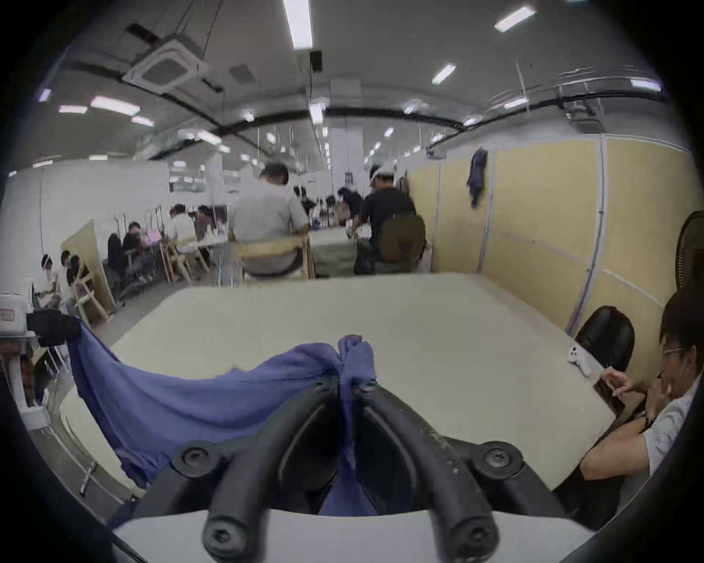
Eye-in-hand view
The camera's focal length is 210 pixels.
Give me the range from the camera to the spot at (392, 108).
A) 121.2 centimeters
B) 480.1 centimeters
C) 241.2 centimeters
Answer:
B) 480.1 centimeters
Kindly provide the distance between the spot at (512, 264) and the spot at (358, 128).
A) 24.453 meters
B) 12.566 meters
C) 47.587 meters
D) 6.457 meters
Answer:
D) 6.457 meters
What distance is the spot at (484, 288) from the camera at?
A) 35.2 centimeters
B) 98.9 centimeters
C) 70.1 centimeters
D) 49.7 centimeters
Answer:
B) 98.9 centimeters
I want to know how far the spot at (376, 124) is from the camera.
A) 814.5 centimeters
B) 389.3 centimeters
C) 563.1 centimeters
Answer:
C) 563.1 centimeters
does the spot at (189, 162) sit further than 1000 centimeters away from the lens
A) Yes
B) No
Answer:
B) No
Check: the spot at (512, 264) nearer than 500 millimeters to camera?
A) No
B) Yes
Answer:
A) No
